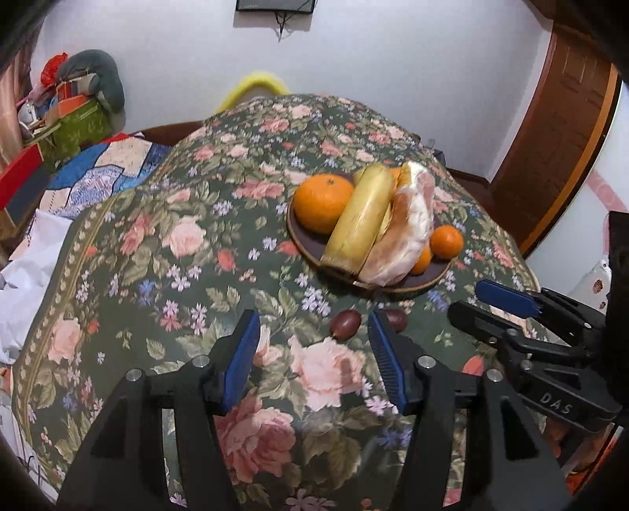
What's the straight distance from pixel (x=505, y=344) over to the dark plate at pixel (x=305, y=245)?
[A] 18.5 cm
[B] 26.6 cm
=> [A]
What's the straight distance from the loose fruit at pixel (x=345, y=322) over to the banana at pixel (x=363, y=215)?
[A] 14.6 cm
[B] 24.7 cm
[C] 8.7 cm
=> [C]
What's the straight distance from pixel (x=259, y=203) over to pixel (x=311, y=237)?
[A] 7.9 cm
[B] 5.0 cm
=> [A]
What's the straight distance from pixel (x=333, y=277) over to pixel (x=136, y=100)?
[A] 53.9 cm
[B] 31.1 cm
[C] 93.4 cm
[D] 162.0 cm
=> [D]
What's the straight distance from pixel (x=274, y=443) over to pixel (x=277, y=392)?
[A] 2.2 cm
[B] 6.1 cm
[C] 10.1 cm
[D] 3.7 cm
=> [D]
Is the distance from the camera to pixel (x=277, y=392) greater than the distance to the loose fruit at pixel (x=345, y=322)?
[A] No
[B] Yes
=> [A]
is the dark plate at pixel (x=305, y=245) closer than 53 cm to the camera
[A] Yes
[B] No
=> [A]
